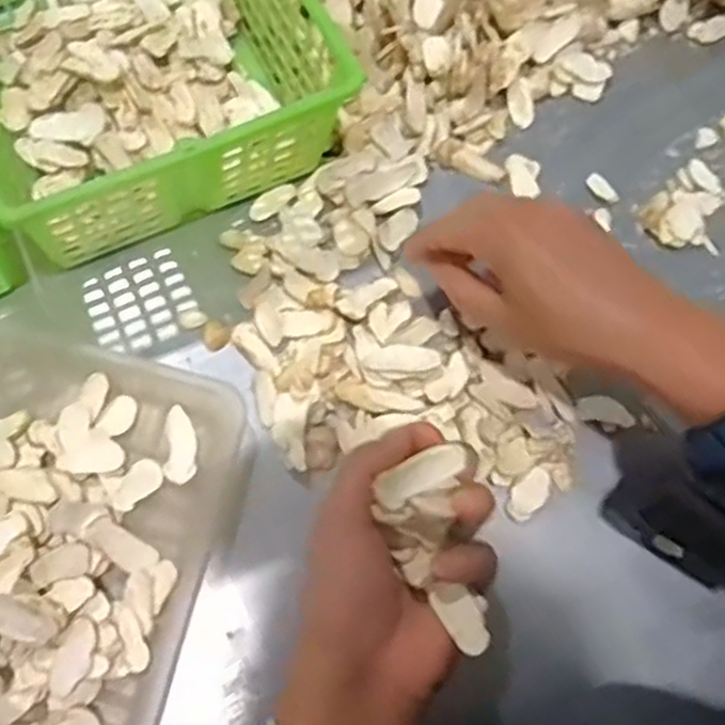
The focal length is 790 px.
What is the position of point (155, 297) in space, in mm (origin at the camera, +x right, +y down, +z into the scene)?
(-131, -41, 482)

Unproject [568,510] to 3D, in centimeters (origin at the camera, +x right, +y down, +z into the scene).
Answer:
(11.2, 8.2, 47.3)

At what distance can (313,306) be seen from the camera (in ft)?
1.593

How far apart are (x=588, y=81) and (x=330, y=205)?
8.11 inches

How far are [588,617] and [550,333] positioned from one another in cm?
15.9

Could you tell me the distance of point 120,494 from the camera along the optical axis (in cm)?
42.6

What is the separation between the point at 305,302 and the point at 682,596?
0.858 feet

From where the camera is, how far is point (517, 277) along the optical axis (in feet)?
1.352

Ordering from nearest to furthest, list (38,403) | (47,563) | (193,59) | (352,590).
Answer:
(352,590) → (47,563) → (38,403) → (193,59)

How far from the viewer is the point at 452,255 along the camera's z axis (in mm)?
444

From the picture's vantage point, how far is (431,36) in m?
0.540

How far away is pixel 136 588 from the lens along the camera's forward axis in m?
0.415

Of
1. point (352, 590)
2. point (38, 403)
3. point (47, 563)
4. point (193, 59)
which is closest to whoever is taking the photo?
point (352, 590)

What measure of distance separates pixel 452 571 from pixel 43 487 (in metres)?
0.219

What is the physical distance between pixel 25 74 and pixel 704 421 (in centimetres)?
45.0

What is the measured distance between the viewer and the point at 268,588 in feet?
1.440

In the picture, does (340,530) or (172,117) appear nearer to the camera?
(340,530)

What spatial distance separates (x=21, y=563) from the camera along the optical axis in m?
0.376

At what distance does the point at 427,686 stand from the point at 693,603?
190 mm

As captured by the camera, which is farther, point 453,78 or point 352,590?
point 453,78

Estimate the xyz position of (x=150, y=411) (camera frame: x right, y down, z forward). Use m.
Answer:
(-0.127, 0.029, 0.458)

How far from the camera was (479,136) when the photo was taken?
54.1cm

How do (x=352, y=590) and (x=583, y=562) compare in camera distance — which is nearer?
(x=352, y=590)
